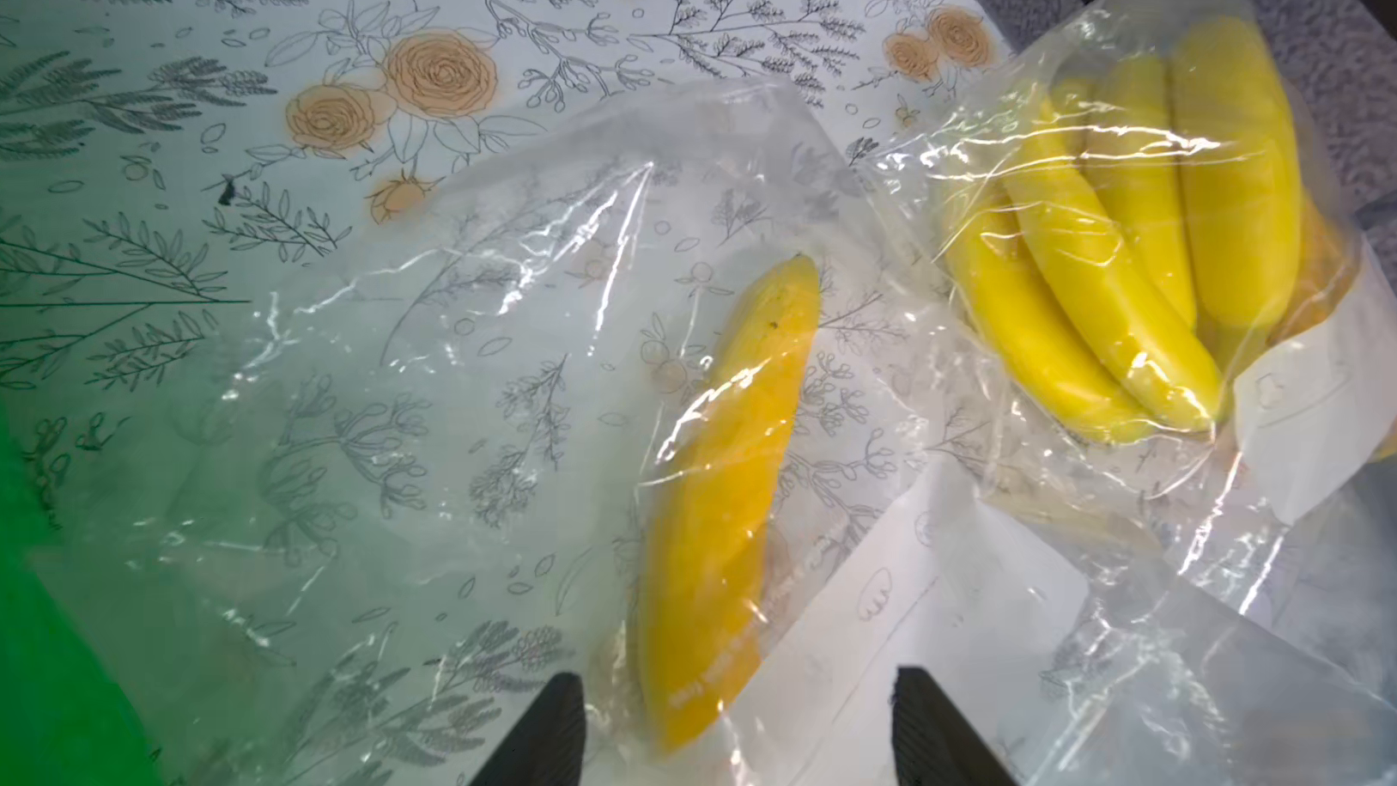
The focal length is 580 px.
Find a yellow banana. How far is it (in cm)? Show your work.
Position in the image: (1017, 317)
Edge pixels: (949, 198), (1107, 442)
Apparent size = √((1107 - 949)² + (442 - 198)²) = 291 px
Real size ≈ 10.8 cm
Depth = focal length × real size / apparent size = 580 × 10.8 / 291 = 21.5 cm
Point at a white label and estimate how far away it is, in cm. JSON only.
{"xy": [1326, 388], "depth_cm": 19.8}
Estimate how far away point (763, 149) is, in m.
0.251
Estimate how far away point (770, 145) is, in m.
0.253
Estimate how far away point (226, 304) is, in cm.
17.3
